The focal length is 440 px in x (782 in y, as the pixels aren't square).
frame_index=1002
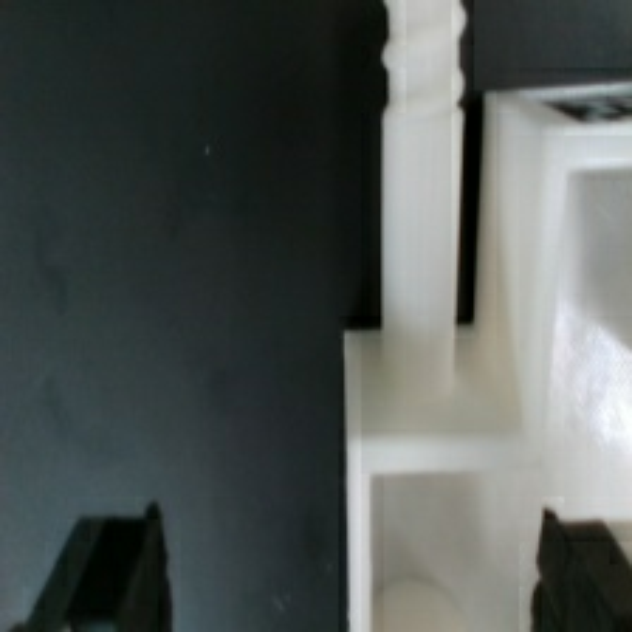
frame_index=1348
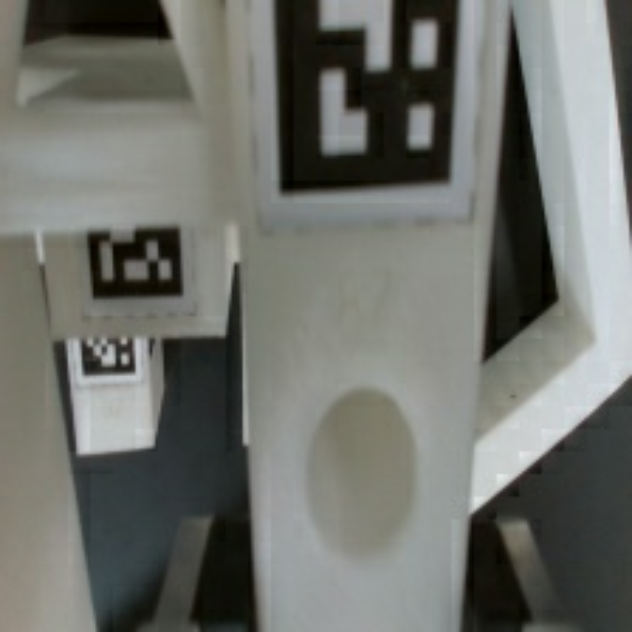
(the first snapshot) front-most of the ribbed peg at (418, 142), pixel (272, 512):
the ribbed peg at (418, 142)
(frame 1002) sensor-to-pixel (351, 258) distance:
10.5 centimetres
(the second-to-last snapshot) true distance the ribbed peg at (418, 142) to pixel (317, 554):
7.2 centimetres
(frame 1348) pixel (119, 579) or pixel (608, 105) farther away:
pixel (119, 579)
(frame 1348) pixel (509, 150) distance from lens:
20.9 centimetres
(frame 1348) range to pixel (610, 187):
18.8 centimetres
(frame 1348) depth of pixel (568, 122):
18.1 centimetres
